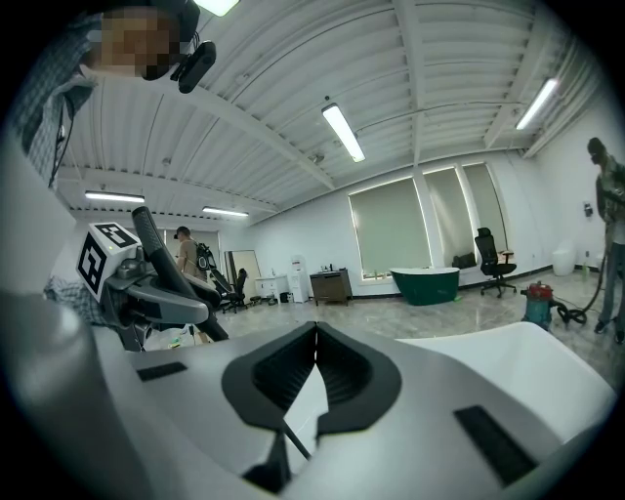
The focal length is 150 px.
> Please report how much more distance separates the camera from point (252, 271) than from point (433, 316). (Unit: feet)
10.6 feet
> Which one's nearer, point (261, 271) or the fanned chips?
I can't spot any fanned chips.
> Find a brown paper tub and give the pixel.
I can't tell, because I don't see any brown paper tub.
